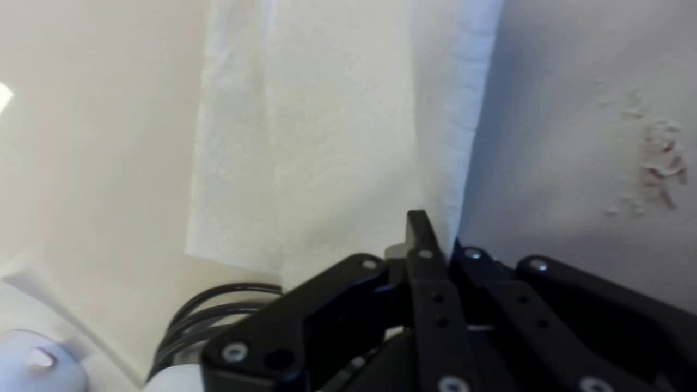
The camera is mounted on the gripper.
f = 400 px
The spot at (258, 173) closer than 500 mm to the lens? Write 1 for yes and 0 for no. 1
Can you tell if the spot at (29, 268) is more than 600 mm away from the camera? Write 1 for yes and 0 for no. 0
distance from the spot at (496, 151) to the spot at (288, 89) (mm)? About 97 mm apart.
